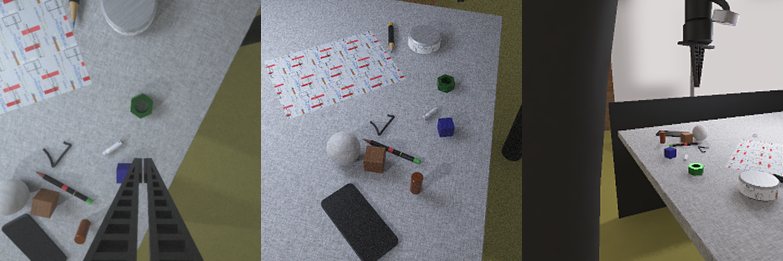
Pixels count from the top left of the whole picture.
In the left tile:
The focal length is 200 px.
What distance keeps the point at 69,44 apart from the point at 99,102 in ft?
0.359

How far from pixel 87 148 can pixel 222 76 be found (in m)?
0.287

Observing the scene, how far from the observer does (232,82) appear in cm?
99.0

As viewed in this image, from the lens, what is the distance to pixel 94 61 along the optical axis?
351 millimetres

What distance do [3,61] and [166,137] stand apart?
12.63 inches

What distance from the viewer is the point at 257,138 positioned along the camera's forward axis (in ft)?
3.511

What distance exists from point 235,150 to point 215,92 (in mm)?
874

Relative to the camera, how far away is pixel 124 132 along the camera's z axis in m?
0.386

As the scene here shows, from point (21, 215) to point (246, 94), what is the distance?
1072 mm

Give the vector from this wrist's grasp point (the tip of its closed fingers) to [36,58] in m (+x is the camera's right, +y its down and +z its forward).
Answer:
(-0.170, -0.148, 0.206)

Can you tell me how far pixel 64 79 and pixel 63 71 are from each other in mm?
14

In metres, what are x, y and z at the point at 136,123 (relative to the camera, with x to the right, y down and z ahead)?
(0.012, -0.014, 0.379)

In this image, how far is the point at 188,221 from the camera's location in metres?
1.239

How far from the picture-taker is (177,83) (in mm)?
356

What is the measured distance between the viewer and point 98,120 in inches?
14.98

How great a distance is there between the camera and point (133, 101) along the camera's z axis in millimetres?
347

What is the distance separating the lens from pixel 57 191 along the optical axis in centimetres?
42.5

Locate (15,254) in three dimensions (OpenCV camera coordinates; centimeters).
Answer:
(-26.7, 28.8, 47.8)

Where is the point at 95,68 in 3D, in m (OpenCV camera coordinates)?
(-0.061, -0.109, 0.354)
